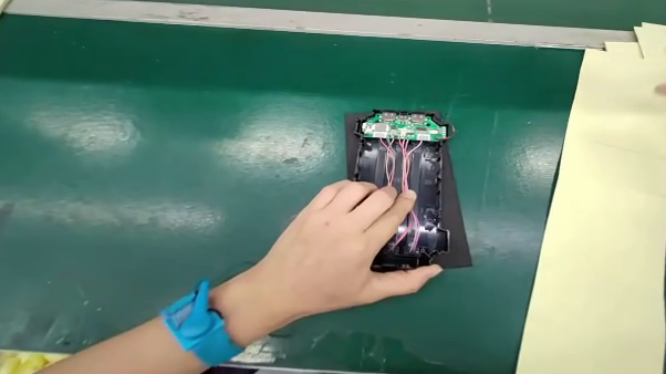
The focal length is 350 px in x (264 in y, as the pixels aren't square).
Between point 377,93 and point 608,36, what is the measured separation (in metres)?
0.310

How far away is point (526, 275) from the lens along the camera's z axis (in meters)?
0.300

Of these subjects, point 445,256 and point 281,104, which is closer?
point 445,256

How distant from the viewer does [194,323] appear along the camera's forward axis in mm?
265

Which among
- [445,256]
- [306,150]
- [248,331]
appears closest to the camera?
[248,331]

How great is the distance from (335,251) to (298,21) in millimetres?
348

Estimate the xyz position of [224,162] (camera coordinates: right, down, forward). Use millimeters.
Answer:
(-100, -33, 356)

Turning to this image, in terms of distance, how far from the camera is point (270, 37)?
0.377m

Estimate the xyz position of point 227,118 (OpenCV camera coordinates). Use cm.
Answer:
(-10.7, -9.3, 36.8)

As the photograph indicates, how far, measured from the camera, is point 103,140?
0.370 m

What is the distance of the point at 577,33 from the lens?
1.139 feet

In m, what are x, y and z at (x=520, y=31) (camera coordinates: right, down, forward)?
(0.226, -0.243, 0.353)

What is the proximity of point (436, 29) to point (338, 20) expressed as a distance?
12.7 centimetres

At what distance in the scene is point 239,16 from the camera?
405 mm

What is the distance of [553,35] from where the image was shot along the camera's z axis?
0.348 meters

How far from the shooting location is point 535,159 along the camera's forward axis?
0.318 metres

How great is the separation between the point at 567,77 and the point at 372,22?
0.824ft

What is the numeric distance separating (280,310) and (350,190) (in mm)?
108

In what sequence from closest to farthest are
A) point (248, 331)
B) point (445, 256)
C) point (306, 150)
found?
point (248, 331) → point (445, 256) → point (306, 150)

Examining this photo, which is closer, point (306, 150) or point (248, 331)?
point (248, 331)

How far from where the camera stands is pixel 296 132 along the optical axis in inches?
13.97

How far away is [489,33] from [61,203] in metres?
0.486
